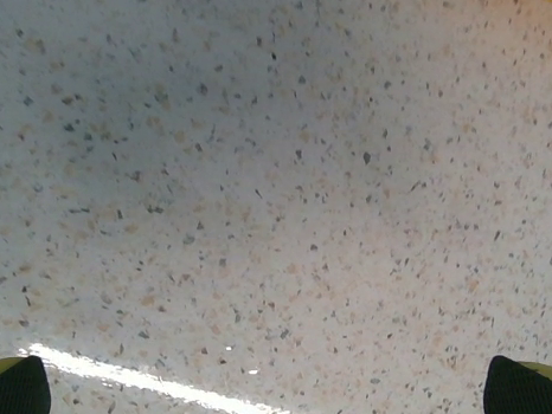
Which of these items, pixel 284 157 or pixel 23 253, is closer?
pixel 23 253

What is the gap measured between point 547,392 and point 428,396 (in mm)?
139

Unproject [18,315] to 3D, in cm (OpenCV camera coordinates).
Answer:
(-8.4, 3.5, 14.5)

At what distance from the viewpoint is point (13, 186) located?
14.1 centimetres

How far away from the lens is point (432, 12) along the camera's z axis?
0.590 feet

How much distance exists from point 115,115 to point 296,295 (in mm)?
92

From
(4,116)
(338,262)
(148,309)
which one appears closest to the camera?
(4,116)

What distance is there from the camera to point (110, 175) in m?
0.150

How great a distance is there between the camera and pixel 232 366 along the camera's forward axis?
0.171 metres

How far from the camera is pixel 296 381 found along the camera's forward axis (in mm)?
180

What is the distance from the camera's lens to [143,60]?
0.488 feet

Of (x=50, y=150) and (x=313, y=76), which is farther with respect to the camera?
(x=313, y=76)

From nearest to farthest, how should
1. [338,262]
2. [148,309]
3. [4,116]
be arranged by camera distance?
[4,116] < [148,309] < [338,262]

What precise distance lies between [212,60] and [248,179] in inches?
1.66

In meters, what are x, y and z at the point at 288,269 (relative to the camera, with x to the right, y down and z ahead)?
(0.005, 0.023, 0.174)

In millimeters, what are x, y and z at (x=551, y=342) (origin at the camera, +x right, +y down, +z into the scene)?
(131, 65, 221)

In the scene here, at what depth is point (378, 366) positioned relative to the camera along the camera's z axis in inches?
7.54

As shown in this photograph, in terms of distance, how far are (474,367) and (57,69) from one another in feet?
0.675

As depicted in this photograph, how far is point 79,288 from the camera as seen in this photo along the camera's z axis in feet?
0.494

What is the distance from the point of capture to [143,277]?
0.157m

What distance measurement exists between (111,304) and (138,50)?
85 millimetres

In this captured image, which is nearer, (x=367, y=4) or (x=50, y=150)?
(x=50, y=150)
